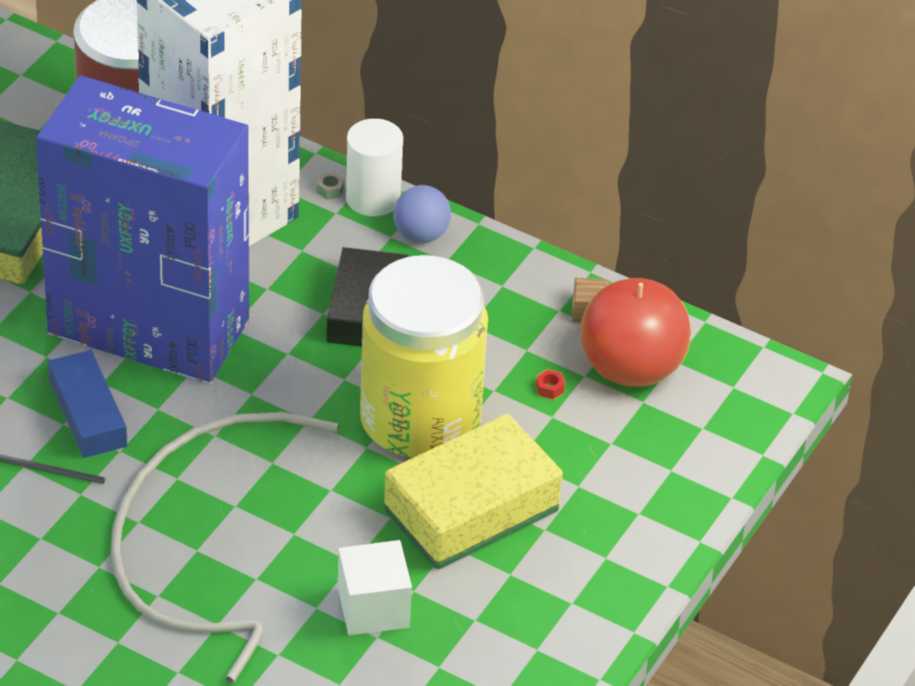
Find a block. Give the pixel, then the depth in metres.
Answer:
(87, 403), 2.144 metres

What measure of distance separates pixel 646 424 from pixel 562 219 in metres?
0.64

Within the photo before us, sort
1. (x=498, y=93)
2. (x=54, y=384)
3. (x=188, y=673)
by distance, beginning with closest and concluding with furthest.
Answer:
1. (x=188, y=673)
2. (x=54, y=384)
3. (x=498, y=93)

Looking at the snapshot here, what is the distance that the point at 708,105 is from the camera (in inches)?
103.65

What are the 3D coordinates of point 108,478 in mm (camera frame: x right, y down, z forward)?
(-210, 82, 2126)

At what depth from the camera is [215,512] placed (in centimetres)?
211.1

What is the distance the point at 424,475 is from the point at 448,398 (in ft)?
0.17

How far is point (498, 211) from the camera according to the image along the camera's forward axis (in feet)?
9.28

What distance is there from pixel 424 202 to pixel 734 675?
2.810 feet

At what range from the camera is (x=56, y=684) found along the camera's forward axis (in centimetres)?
201.4

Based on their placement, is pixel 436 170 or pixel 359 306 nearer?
pixel 359 306

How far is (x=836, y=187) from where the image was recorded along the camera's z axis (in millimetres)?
2617

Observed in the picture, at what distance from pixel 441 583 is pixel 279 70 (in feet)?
1.12

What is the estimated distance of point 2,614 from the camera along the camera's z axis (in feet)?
6.72

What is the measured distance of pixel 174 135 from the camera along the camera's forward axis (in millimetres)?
2095

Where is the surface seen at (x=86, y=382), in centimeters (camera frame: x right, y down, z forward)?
(-22.6, 2.4, 215.6)

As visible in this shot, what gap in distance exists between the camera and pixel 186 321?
7.058 ft

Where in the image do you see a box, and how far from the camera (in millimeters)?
(145, 228), 2108 millimeters

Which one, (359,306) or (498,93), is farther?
(498,93)
